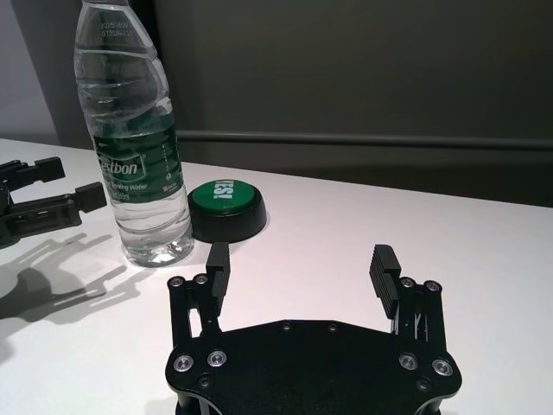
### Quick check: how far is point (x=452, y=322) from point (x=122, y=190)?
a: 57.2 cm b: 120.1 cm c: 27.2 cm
c

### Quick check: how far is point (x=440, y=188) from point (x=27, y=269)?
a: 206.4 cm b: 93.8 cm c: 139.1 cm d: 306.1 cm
b

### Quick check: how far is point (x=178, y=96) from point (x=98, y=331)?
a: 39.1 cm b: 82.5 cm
b

